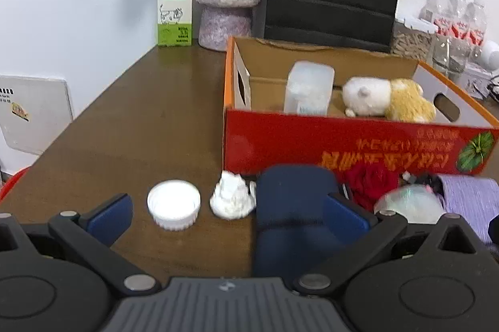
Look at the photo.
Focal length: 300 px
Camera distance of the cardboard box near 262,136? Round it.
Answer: Approximately 25 centimeters
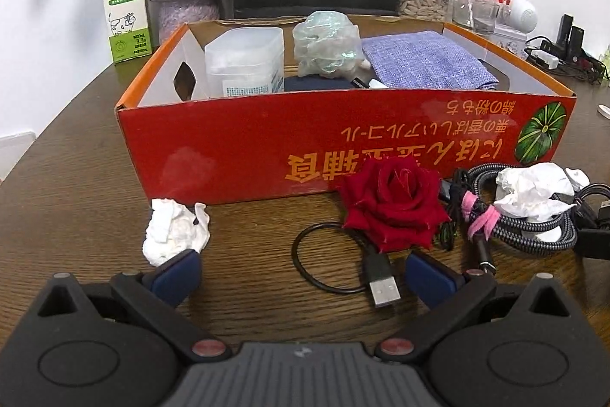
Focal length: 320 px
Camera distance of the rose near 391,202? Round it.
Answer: Approximately 16 centimeters
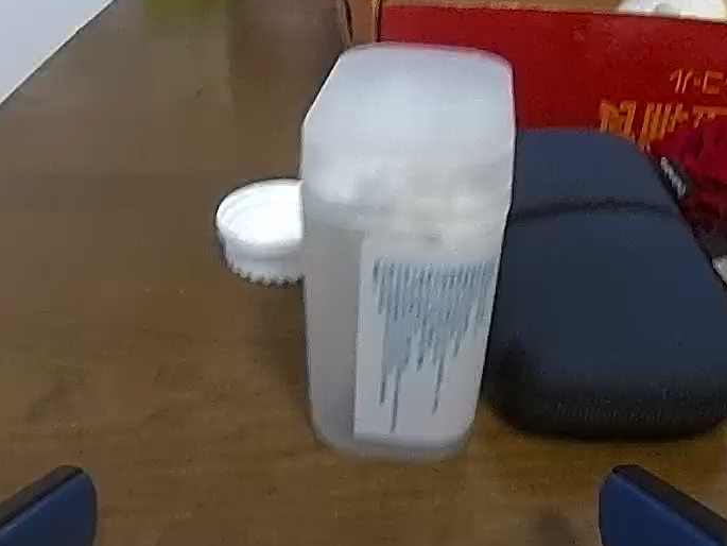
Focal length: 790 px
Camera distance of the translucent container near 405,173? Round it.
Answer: Approximately 15 centimeters
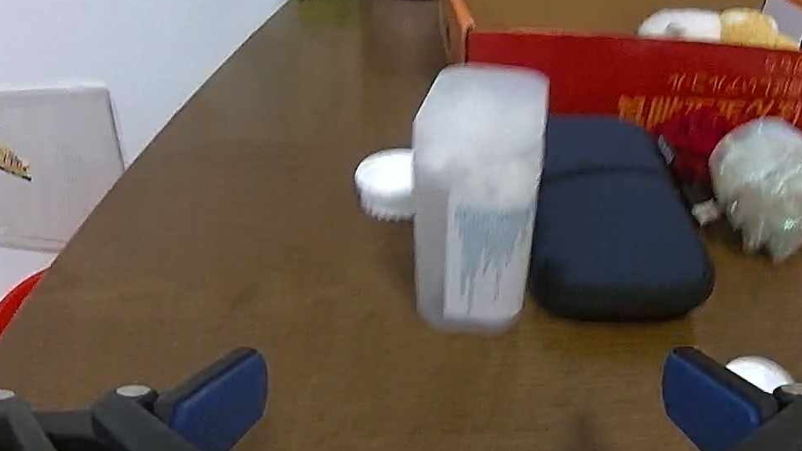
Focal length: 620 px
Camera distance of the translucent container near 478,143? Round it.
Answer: Approximately 20 centimeters
